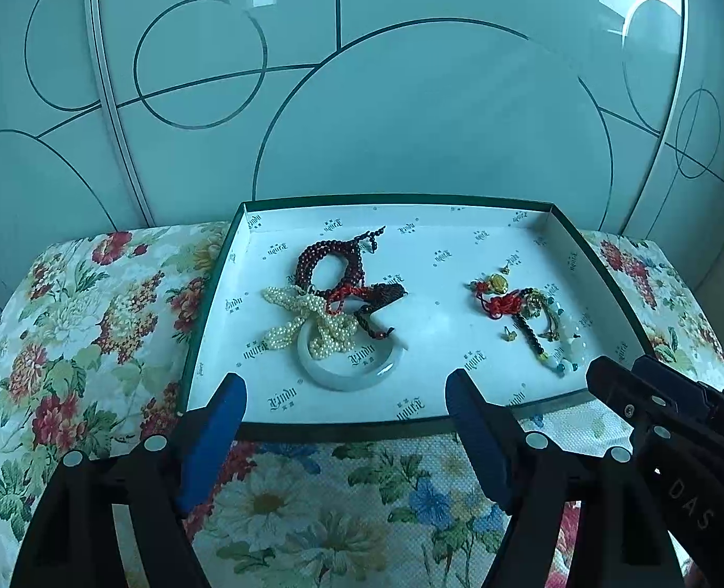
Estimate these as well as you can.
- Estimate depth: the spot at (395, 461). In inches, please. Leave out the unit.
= 6.5
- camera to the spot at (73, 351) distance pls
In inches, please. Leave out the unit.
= 7.6
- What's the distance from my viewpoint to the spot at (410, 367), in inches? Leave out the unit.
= 8.2
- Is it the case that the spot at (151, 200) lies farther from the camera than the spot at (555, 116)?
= yep
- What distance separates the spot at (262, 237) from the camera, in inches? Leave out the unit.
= 11.7
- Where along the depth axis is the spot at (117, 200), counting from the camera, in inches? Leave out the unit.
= 12.8
